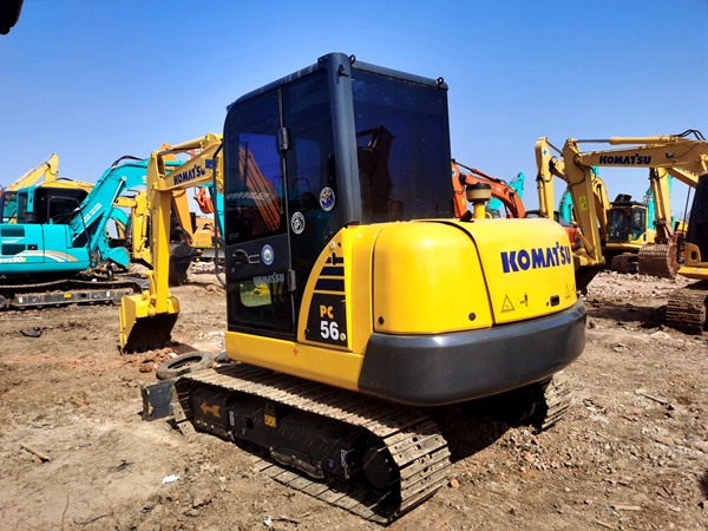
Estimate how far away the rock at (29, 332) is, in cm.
870.0
